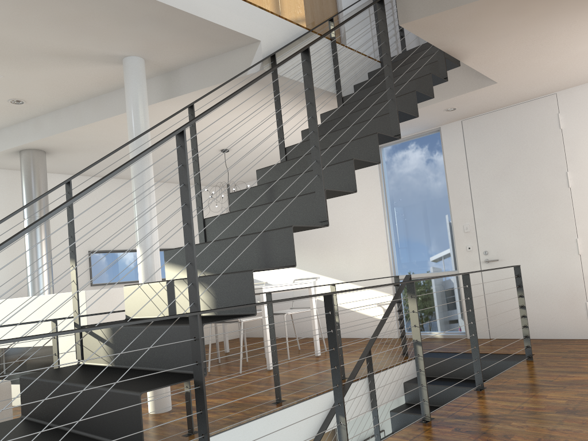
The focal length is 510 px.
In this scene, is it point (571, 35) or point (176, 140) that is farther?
point (571, 35)

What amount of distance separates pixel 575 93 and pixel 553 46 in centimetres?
114

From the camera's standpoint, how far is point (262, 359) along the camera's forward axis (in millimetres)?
5095

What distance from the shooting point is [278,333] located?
687 cm

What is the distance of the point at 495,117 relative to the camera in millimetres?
4923

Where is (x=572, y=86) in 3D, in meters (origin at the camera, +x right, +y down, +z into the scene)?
(2.44, -1.29, 4.45)

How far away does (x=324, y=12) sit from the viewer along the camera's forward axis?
13.8 ft

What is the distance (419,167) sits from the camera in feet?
18.2

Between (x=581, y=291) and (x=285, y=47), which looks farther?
(x=581, y=291)

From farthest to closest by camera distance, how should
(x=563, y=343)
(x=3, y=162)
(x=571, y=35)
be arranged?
(x=3, y=162) > (x=563, y=343) > (x=571, y=35)

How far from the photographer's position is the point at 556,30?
329cm

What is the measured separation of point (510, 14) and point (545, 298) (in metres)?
2.68

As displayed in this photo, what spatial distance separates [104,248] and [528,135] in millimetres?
4715

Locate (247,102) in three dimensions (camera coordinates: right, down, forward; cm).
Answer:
(-37, -104, 404)

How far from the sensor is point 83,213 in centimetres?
586

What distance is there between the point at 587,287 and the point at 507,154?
140 cm

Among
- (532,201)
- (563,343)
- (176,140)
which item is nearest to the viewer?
(176,140)

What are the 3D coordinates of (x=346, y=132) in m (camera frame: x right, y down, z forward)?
(0.32, -0.61, 3.09)

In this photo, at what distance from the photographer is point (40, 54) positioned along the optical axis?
11.0 feet

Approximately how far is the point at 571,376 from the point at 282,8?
127 inches

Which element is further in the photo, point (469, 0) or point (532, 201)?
point (532, 201)

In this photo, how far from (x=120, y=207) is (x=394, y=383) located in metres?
3.92

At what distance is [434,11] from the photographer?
2913mm
